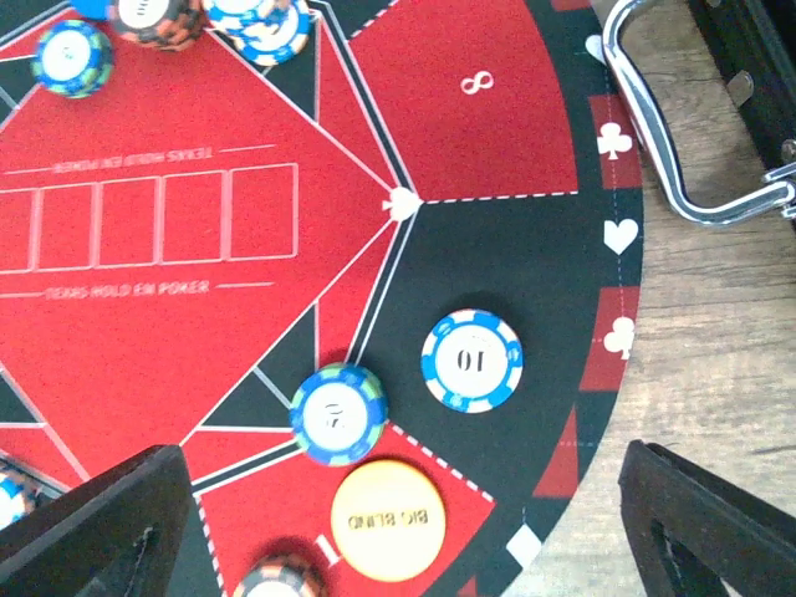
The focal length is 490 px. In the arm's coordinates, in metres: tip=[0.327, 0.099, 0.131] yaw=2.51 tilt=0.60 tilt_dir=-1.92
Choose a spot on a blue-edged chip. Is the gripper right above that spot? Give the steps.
Blue-edged chip: at (470, 361)
Spot straight below the gripper: (452, 415)
Error right in the image ≈ 0.008 m
Error up in the image ≈ 0.022 m
Image right, in the arm's axes = (cos(yaw), sin(yaw)) = (cos(2.51), sin(2.51)) = (-0.807, 0.590)
Image up, in the arm's axes = (-sin(yaw), cos(yaw)) = (-0.590, -0.807)
Move = error right * image right + error up * image up = 0.008 * (-0.807, 0.590) + 0.022 * (-0.590, -0.807) = (-0.019, -0.013) m
Goal = tip + move = (0.327, 0.099) + (-0.019, -0.013) = (0.308, 0.086) m
Distance to move = sqrt((-0.019)^2 + (-0.013)^2) = 0.023 m
Lined up (within 0.02 m)? 0.023 >= 0.02, so no
